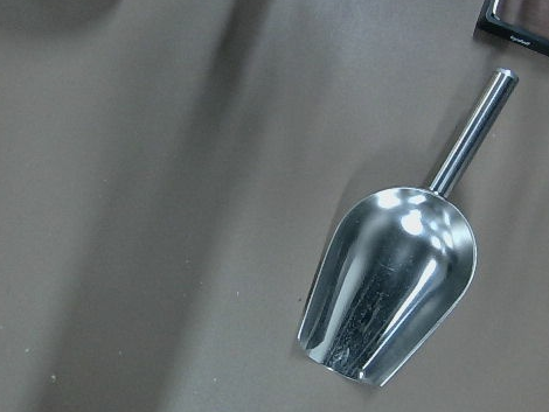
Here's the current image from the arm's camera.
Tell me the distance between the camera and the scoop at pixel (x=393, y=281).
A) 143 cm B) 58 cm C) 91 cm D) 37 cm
D
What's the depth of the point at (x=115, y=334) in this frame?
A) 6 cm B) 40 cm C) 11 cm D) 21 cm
B
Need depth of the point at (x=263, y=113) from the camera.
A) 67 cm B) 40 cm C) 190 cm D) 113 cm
B
